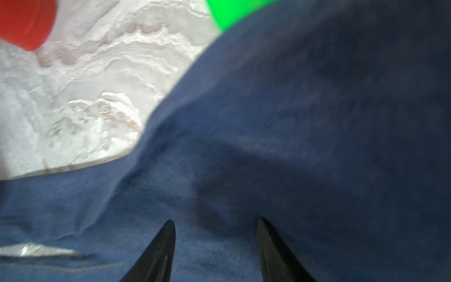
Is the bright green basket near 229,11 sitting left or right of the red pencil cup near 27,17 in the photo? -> right
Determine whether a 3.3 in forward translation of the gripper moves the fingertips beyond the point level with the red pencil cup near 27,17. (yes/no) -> no
